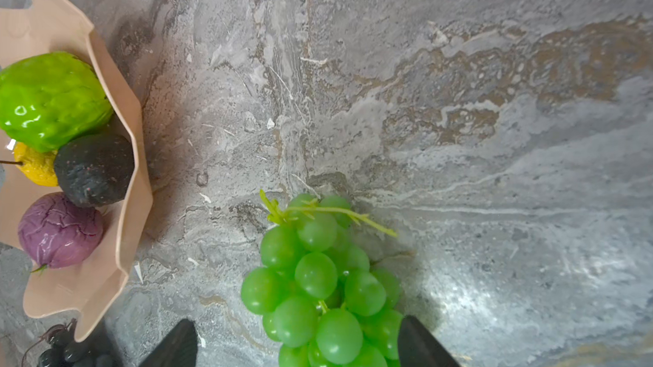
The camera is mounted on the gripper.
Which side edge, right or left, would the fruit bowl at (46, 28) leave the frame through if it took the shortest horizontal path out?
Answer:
Left.
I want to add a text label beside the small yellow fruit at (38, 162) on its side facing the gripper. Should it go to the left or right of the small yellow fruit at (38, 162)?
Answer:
Right.
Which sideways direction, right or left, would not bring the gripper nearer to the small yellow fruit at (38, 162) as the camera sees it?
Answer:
Right.
